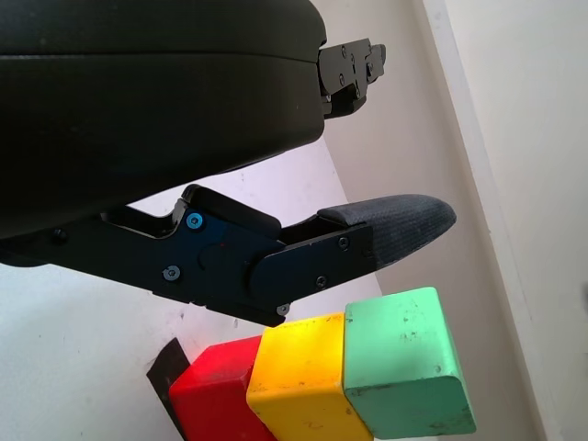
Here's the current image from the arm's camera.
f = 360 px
[INFO] pixel (133, 309) depth from viewpoint: 0.159 meters
[INFO] depth to pixel (315, 401): 0.136 meters
[INFO] 3D distance between pixel (294, 381) and the red block at (217, 396): 0.038 meters
